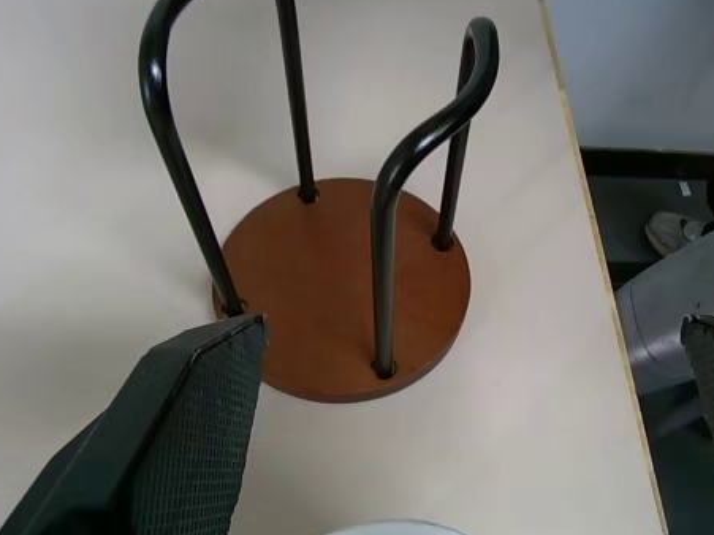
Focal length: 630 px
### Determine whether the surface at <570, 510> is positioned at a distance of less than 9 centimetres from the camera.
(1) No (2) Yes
1

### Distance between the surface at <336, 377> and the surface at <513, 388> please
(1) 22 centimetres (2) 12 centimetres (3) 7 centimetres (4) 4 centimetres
3

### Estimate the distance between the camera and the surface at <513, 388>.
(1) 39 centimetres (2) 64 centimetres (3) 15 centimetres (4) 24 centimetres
4

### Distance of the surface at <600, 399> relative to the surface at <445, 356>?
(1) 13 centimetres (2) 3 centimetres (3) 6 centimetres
3

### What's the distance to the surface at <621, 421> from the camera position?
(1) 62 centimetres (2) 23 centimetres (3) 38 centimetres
2

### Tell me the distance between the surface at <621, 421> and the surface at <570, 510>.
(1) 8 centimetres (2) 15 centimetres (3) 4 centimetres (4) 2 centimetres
3

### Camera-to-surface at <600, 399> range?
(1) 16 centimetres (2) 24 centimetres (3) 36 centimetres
2

